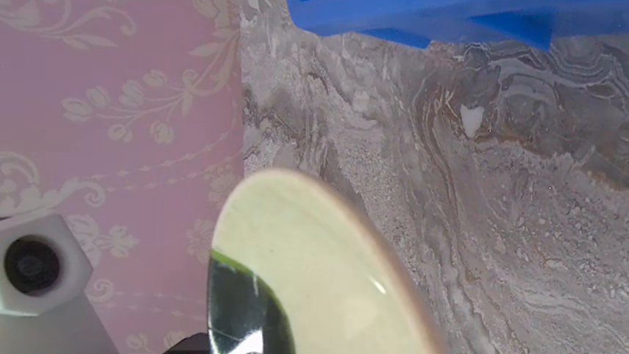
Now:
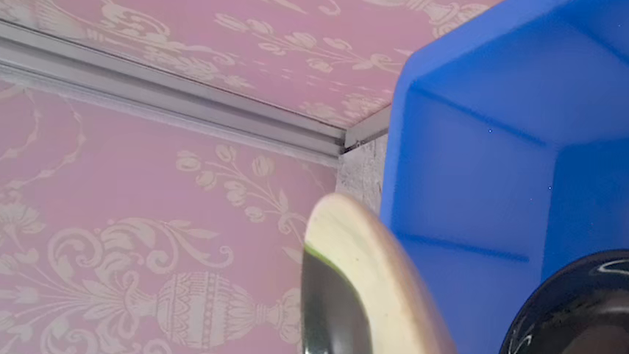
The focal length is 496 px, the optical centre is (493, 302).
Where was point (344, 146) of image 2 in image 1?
out of view
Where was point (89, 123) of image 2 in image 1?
out of view
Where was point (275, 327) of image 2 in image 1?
out of view
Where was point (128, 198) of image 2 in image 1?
out of view
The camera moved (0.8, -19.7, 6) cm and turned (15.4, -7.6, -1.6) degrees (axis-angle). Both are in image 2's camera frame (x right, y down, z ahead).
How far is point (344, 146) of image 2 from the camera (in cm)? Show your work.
Same point in image 1: out of view, so can't triangulate
Estimated depth ≈ 59.7 cm
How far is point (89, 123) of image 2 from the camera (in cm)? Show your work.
Same point in image 1: out of view, so can't triangulate
Estimated depth ≈ 49.0 cm
